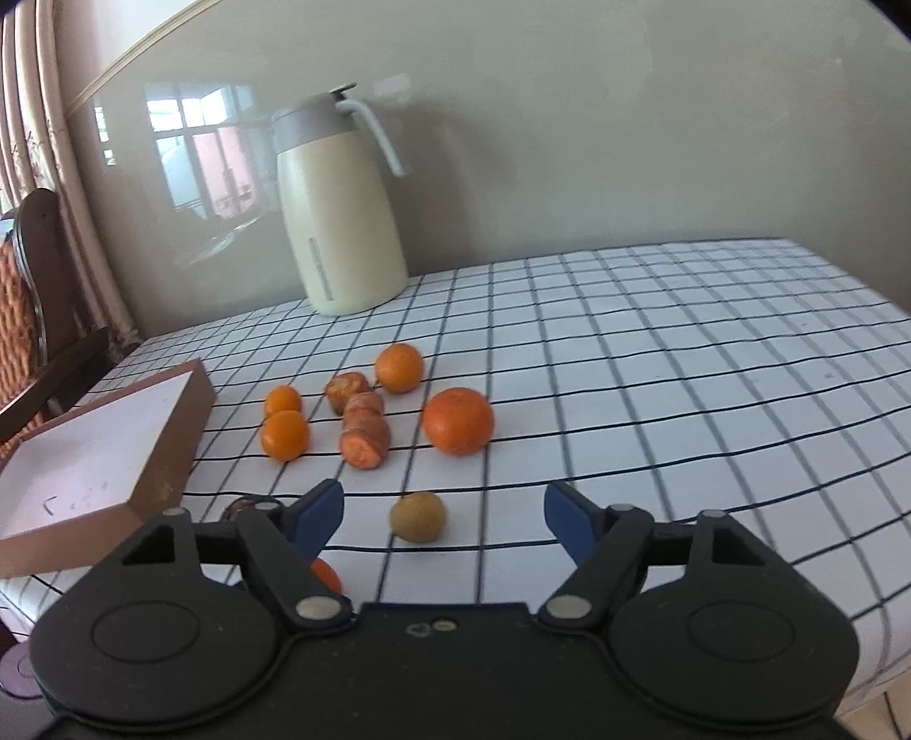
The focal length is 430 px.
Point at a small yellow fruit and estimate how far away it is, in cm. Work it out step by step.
Position in the image: (419, 515)
Endpoints: (389, 517), (446, 517)
Span in the image = 446 - 389 = 57 px
Real span: about 2.8 cm
Distance from the camera = focal length * real span / span in the image = 430 * 2.8 / 57 = 21.1 cm
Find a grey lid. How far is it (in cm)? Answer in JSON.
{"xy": [314, 119], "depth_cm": 38.6}
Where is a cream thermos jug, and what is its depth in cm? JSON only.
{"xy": [340, 222], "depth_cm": 44.0}
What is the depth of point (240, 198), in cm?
56.1
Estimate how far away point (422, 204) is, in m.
0.547
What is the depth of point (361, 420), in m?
0.257
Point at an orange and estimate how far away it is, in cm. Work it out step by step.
Position in the image: (456, 420)
Endpoints: (422, 421), (493, 421)
Span in the image = 493 - 422 = 71 px
Real span: about 4.1 cm
Distance from the camera = focal length * real span / span in the image = 430 * 4.1 / 71 = 24.8 cm
